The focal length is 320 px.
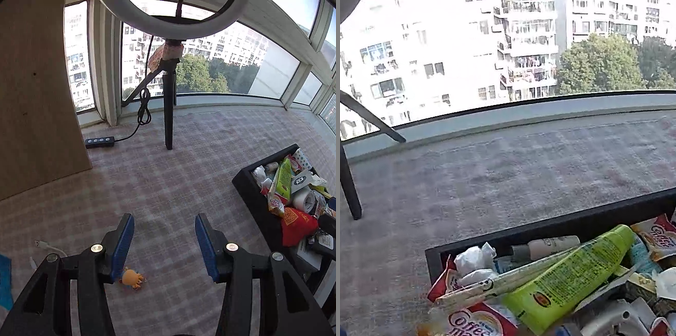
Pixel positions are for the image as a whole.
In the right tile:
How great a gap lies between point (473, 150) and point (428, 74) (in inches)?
5.72

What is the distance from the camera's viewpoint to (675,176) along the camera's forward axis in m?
0.437

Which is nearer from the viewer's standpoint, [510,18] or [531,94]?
[510,18]

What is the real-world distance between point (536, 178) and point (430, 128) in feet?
0.650

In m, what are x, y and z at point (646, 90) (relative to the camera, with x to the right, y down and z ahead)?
(0.293, -0.175, 0.615)

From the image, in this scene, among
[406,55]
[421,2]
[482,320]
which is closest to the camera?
[482,320]

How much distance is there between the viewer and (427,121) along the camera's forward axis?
51.9 cm

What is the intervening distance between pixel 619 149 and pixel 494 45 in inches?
9.96

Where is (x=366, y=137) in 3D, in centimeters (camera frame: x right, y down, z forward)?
(-23.0, -5.9, 49.3)

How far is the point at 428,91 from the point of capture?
500 mm

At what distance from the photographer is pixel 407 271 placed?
31.0cm

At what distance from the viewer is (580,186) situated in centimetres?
41.3

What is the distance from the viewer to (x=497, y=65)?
0.511 meters

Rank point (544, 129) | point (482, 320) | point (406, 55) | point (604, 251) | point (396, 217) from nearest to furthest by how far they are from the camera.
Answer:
point (482, 320)
point (604, 251)
point (396, 217)
point (406, 55)
point (544, 129)

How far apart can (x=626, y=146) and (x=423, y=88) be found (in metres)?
0.336

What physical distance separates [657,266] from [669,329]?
126 mm

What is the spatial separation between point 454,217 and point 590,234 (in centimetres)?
16.1

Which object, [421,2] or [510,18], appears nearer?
[421,2]

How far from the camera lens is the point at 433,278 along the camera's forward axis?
0.822 ft

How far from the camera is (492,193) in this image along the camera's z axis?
0.404 meters

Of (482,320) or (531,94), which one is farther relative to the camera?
(531,94)

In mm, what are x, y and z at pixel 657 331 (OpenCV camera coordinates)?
(104, 99, 173)

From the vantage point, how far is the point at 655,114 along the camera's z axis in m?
0.582
